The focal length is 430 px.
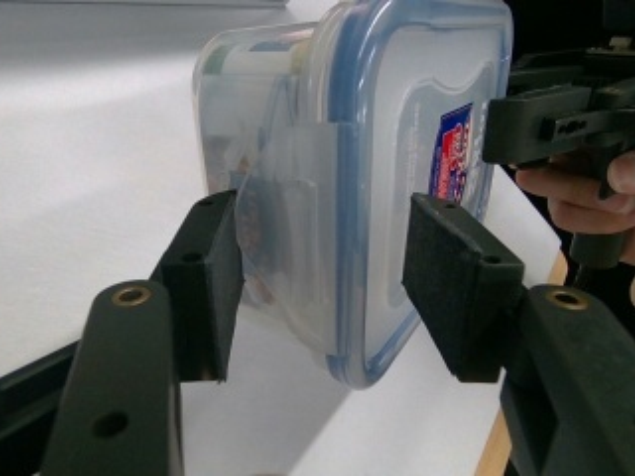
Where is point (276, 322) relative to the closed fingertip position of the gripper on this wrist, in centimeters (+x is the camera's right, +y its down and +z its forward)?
(-1.2, 3.1, 2.5)

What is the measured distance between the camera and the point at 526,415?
0.072 meters

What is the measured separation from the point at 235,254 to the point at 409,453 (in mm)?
149

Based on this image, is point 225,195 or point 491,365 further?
point 225,195

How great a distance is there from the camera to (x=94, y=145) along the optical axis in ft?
0.606

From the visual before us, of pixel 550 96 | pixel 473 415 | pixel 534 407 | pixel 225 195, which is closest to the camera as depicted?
pixel 534 407

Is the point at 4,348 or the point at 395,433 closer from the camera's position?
the point at 4,348

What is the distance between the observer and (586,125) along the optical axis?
164 millimetres

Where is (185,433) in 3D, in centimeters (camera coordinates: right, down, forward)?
(-4.7, 6.9, 14.9)

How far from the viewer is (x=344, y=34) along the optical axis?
9.1cm

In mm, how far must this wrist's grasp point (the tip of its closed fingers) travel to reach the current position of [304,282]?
18

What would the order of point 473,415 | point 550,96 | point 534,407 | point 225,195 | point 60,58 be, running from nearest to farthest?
point 534,407, point 225,195, point 550,96, point 60,58, point 473,415

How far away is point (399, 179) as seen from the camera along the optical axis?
12.4cm

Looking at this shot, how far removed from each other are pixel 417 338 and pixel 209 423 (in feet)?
0.435

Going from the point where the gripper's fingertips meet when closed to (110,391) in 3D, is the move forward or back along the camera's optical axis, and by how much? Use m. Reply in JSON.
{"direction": "back", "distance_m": 0.054}

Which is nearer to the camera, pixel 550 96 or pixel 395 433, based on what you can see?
pixel 550 96

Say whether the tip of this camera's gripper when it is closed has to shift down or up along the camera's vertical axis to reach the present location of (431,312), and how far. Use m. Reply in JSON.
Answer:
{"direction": "down", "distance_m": 0.021}

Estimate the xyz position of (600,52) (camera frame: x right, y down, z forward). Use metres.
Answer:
(0.136, -0.089, 0.213)

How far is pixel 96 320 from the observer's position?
2.65 inches

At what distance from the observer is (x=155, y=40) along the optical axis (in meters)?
0.242

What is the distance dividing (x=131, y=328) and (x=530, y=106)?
0.151 metres

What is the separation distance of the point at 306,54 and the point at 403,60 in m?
0.027

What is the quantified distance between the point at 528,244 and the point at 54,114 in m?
0.378

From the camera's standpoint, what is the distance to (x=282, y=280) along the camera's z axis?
0.122 metres

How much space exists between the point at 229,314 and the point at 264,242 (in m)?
0.032

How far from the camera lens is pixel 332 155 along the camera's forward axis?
0.310 feet

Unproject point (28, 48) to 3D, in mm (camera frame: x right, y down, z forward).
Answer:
(-133, -87, 190)
